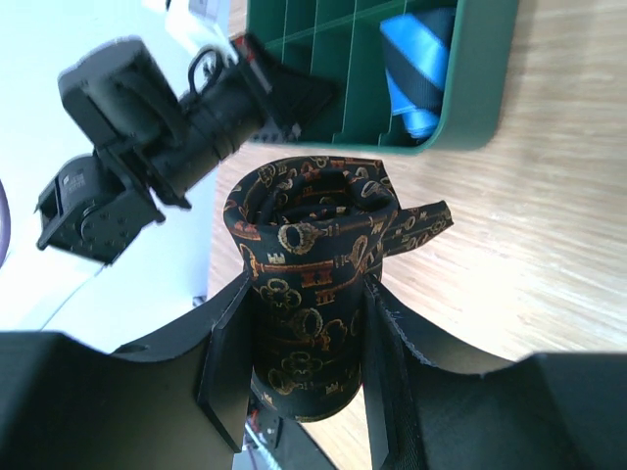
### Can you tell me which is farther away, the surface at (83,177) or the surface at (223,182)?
The surface at (223,182)

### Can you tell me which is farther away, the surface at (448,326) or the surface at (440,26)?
The surface at (448,326)

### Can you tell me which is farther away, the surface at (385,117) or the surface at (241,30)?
The surface at (241,30)

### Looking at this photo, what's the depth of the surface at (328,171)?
Approx. 14.2 centimetres

